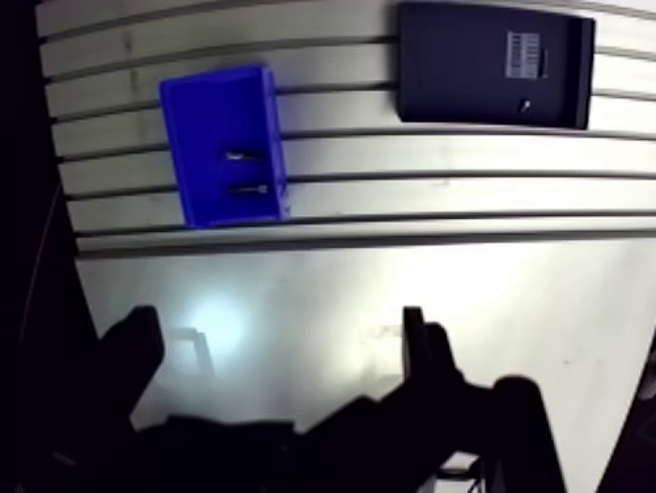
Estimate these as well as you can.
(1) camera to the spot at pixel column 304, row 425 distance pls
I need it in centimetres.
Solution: 69.0cm
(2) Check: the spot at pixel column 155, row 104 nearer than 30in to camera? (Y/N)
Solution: Y
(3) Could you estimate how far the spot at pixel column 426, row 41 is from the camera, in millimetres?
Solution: 479mm
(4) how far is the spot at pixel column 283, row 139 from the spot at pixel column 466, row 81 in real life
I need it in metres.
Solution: 0.207m
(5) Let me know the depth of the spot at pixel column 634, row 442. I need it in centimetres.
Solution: 192.6cm
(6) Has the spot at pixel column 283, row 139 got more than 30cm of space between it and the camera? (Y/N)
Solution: Y
